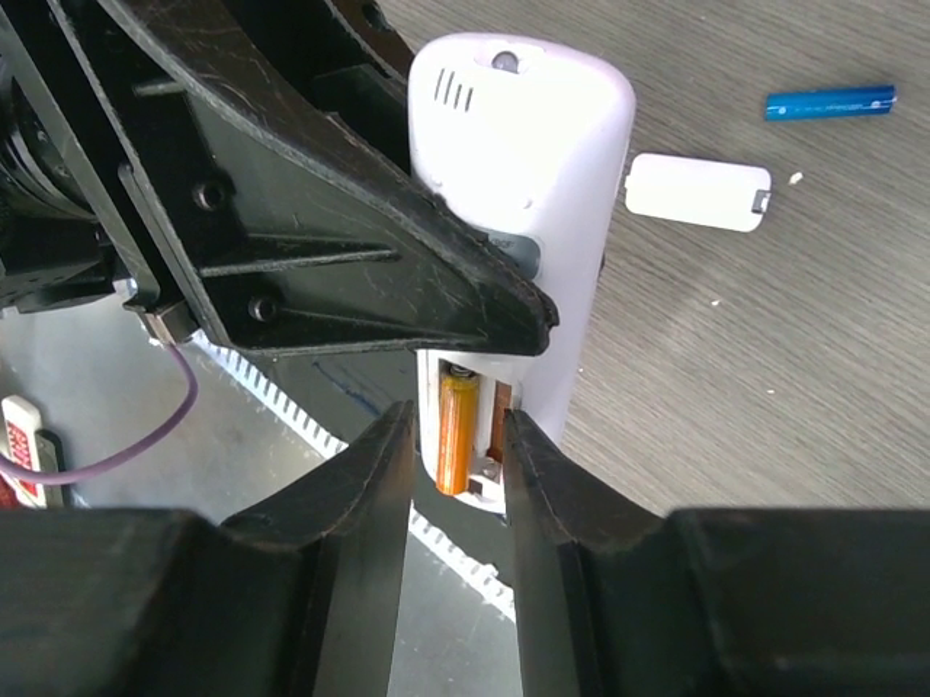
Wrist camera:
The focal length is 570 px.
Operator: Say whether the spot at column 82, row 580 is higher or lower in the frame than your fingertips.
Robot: Lower.
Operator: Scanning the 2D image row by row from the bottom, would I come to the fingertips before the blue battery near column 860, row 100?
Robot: Yes.
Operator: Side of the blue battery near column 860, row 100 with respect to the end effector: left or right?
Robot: Right.
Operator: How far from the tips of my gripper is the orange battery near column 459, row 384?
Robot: Approximately 0.9 cm.
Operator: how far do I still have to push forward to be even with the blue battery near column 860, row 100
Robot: Approximately 12.3 cm.
